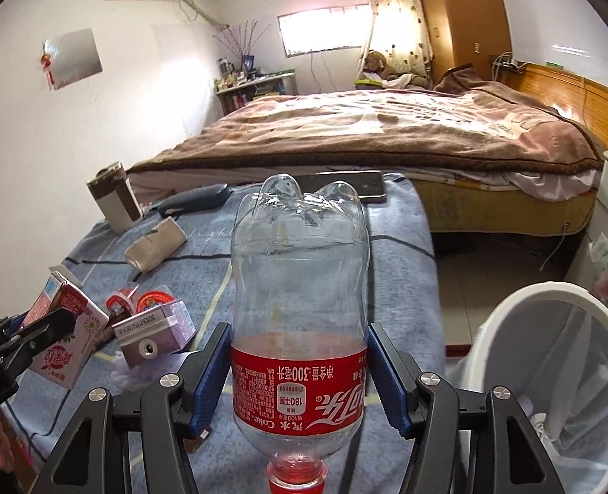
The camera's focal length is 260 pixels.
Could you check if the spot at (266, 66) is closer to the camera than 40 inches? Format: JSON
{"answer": false}
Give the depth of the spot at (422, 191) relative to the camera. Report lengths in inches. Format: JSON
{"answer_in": 25.4}
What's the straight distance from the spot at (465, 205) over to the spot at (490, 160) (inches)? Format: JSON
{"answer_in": 6.2}
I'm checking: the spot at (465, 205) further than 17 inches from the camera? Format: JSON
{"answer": true}
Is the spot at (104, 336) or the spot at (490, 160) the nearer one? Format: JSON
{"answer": "spot at (104, 336)"}
